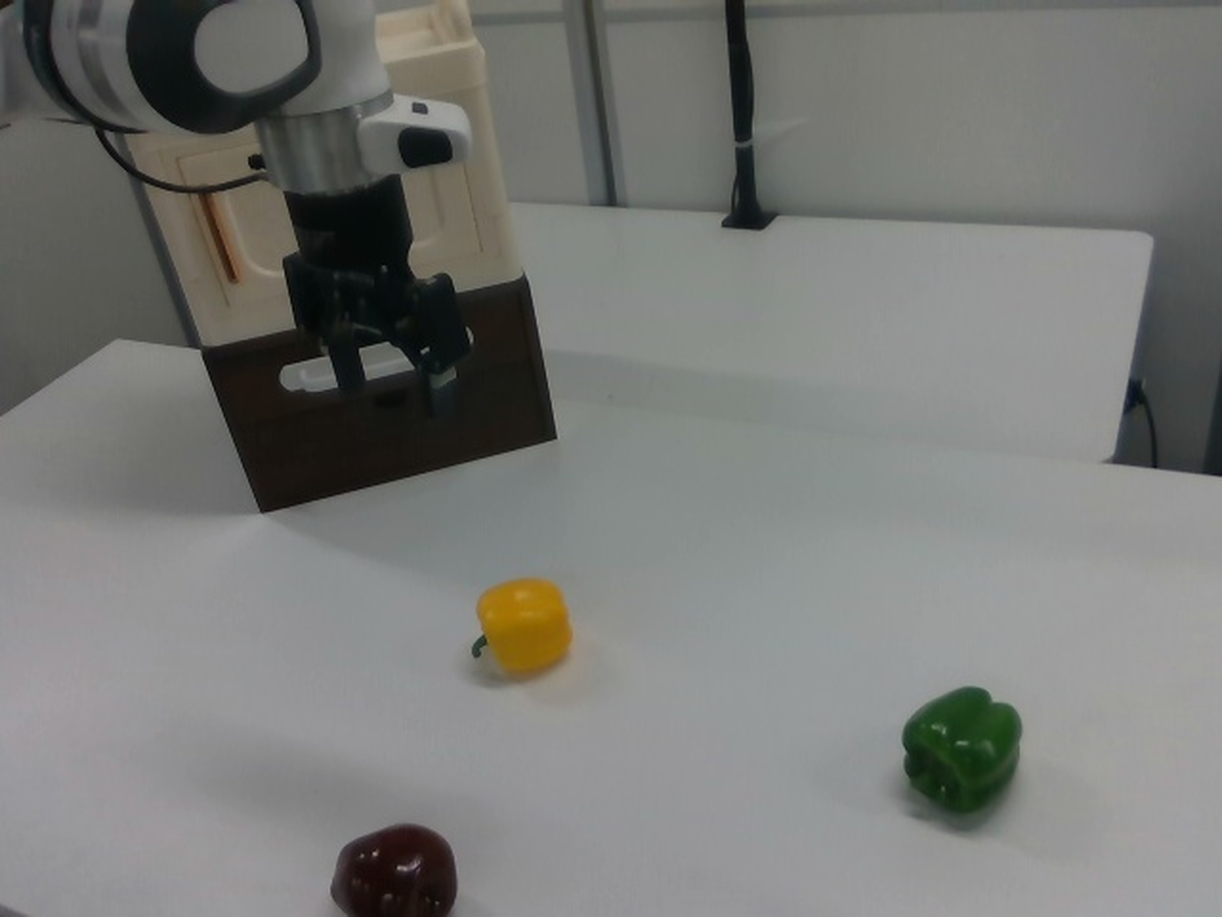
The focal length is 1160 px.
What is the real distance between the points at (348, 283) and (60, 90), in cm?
20.8
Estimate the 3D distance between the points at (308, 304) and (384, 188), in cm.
12.9
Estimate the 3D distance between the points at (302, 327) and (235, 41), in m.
0.27
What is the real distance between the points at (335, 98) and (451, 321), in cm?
15.7
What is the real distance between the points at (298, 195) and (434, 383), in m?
0.15
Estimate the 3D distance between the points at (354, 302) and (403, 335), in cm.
4.7
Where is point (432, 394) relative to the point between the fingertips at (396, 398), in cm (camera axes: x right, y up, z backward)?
3.3, 0.0, 4.2
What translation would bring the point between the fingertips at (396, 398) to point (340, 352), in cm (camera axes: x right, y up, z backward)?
-4.1, 3.4, -0.5
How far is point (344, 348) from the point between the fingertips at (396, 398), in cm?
5.4
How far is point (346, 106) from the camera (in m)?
0.70
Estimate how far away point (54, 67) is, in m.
0.64
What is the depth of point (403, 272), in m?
0.77
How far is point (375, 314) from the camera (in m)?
0.77
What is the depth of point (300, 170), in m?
0.71
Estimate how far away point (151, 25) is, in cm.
58.8
